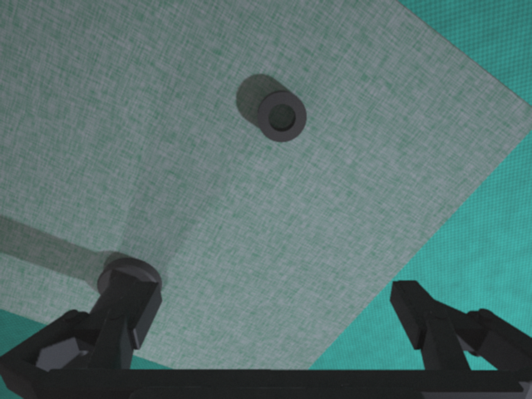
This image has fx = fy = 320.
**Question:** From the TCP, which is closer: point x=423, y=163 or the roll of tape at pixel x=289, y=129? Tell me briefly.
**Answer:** It would be the roll of tape.

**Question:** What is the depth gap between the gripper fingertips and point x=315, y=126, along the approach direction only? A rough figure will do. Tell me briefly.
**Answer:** 12 in along the approach axis.

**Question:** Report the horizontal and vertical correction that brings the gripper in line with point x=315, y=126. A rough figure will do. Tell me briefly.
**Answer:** Go 2 in to the right and 1 in up.

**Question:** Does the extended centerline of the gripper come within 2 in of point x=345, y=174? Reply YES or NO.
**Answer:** NO

